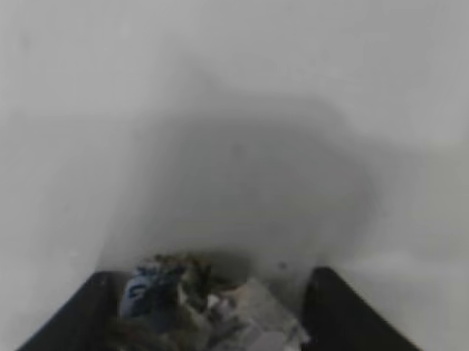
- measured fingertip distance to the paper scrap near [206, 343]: 2.3 cm
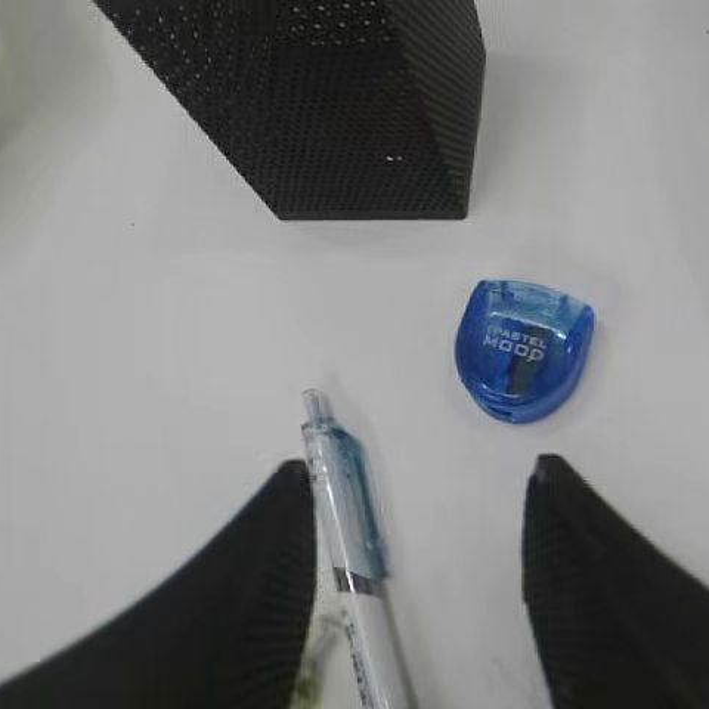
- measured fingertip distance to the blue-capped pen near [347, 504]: 9.7 cm
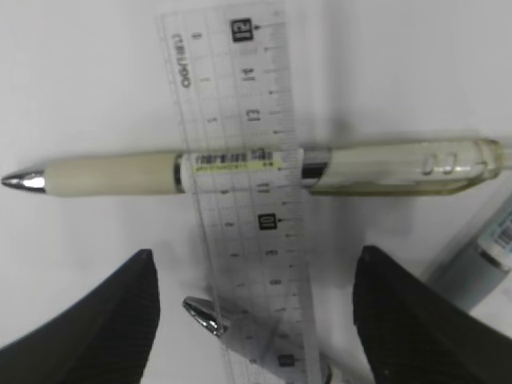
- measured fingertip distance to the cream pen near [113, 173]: 4.8 cm
